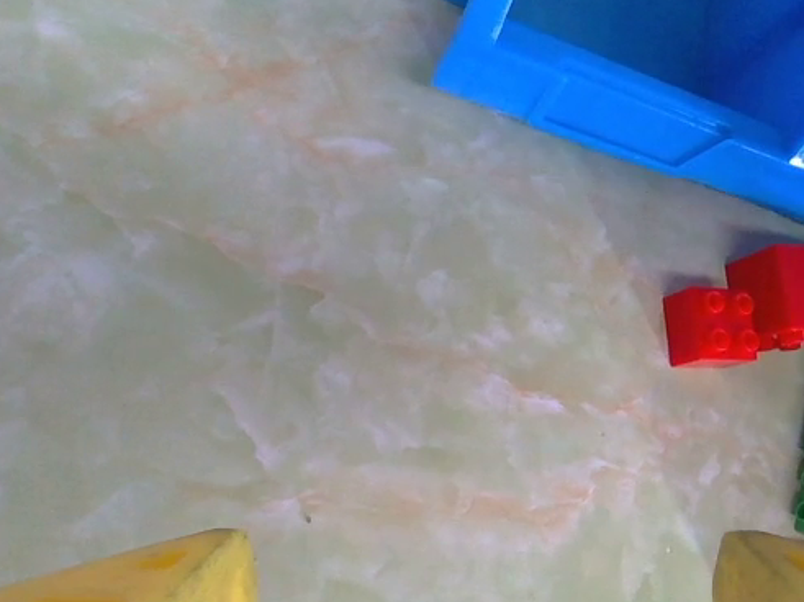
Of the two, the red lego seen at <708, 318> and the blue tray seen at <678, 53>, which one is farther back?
the blue tray
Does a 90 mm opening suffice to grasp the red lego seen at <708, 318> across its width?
yep
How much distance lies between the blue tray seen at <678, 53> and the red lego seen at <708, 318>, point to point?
143 mm
